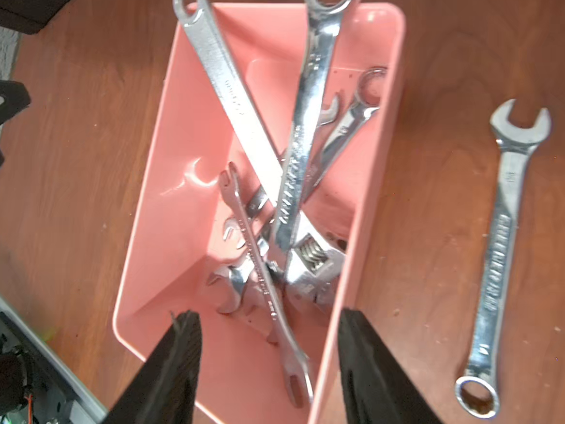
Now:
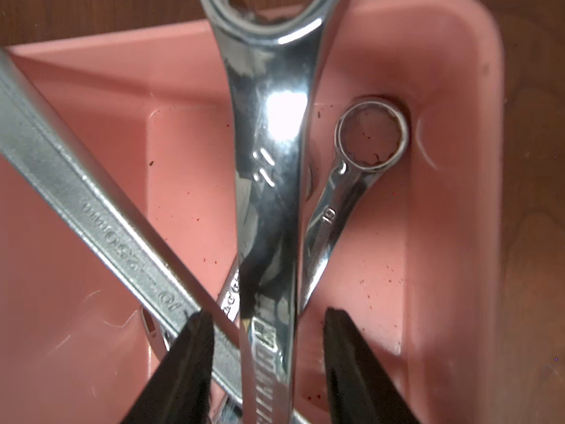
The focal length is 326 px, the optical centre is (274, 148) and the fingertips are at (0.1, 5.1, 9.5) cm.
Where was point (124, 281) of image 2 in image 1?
[233, 125]
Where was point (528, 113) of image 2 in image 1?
[468, 93]
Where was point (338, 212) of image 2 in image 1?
[348, 130]
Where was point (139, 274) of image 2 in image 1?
[242, 121]
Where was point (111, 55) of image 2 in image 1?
[250, 14]
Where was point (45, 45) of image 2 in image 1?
[222, 4]
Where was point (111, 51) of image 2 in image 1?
[251, 11]
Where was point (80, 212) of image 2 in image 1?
[223, 84]
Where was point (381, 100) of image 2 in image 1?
[382, 69]
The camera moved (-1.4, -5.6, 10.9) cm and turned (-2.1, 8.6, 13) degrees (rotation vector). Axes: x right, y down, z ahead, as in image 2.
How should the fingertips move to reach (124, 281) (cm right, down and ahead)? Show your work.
Same point in image 1: (233, 125)
Lens distortion: small
Without the rotation = (233, 125) rotated by (2.1, -8.6, -13) degrees = (176, 128)
Shift in y = 128 - 281 = -153 px
Pixels from centre = 128 - 148 = -20 px
Depth = (focal length * move down - pixels from centre * move ahead) / shift = (326 * (-5.6) - (-20) * 10.9) / (-153) = (-1825.6 - (-218)) / (-153) = -1607.6 / (-153) = 10.5 cm
Right of the camera ~ -4.9 cm
Down from the camera ~ 4.0 cm
From the fingertips = (right, down, depth) - fingertips = (-4.9, 4.0, 10.5) - (0.1, 5.1, 9.5) = (-5.0, -1.1, 1.0) cm
Is that point where the fingertips would close? maybe
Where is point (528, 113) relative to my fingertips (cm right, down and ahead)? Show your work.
Same point in image 1: (468, 93)
Lens distortion: small
Without the rotation = (468, 93) rotated by (2.1, -8.6, -13) degrees = (391, 50)
Shift in x = 391 - 528 = -137 px
Pixels from centre = 391 - 274 = 117 px
Depth = (focal length * move right - pixels from centre * move ahead) / shift = (326 * (-1.4) - 117 * 10.9) / (-137) = (-456.4 - 1275.3) / (-137) = -1731.7 / (-137) = 12.6 cm
Right of the camera = (x - centre x) * depth / focal length = (528 - 274) * 12.6 / 326 = 9.8 cm
Down from the camera = (y - centre y) * depth / focal length = (113 - 148) * 12.6 / 326 = -1.4 cm
From the fingertips = (right, down, depth) - fingertips = (9.8, -1.4, 12.6) - (0.1, 5.1, 9.5) = (9.7, -6.5, 3.1) cm
Is that point where the fingertips would close? no
